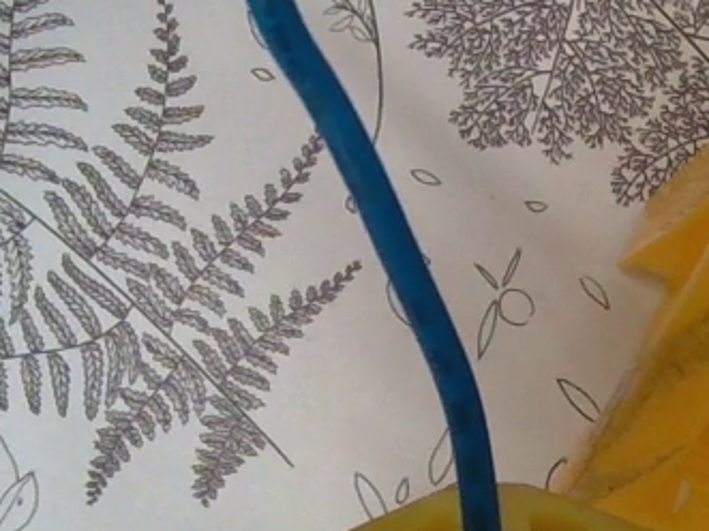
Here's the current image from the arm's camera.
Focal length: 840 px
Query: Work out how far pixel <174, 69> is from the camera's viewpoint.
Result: 6.5 in.
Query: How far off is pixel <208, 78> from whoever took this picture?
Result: I'd estimate 6.5 in.
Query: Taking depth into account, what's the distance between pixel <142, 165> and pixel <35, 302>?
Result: My estimate is 1.2 in.
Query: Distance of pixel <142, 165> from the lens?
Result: 6.5 in or so.
